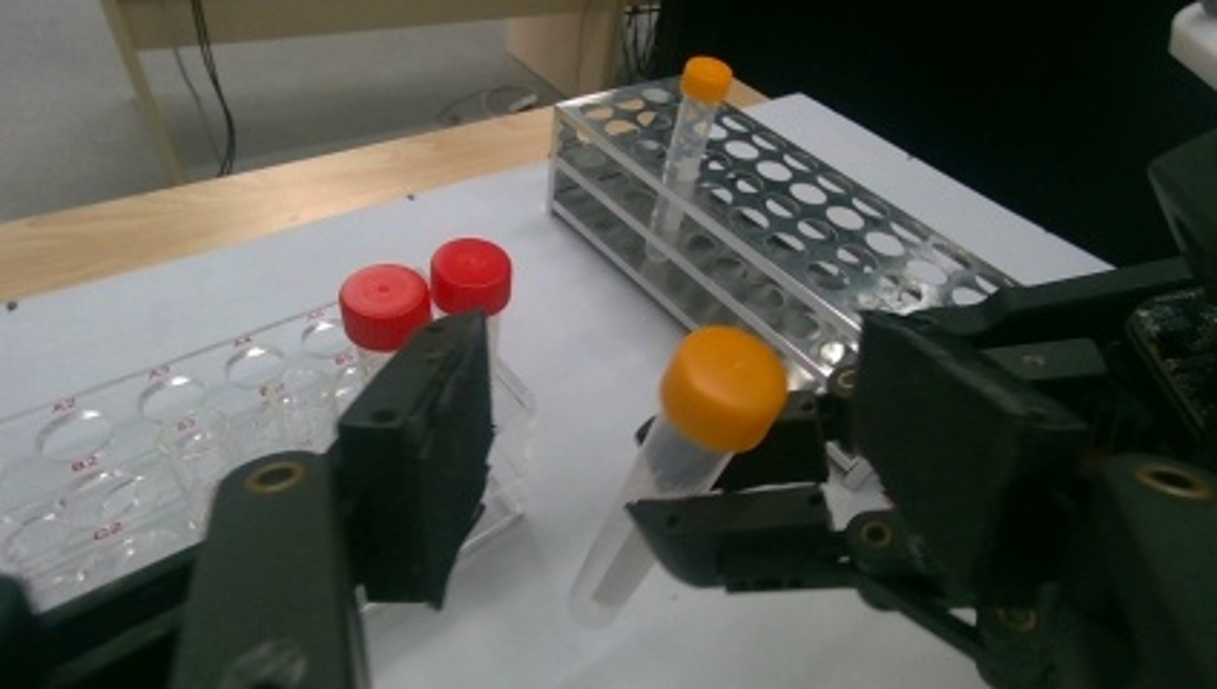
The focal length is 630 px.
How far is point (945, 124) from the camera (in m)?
1.045
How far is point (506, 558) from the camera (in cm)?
23.9
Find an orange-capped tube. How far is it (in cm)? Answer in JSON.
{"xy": [724, 380], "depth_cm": 10.4}
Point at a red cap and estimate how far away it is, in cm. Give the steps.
Position in the image: (383, 294)
Endpoints: (342, 308), (429, 308)
Span in pixels = 429 - 342 = 87 px
Physical span ≈ 1.9 cm
Distance from the camera = focal length * physical span / span in pixels = 630 * 1.9 / 87 = 13.8 cm
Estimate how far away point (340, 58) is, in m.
2.056
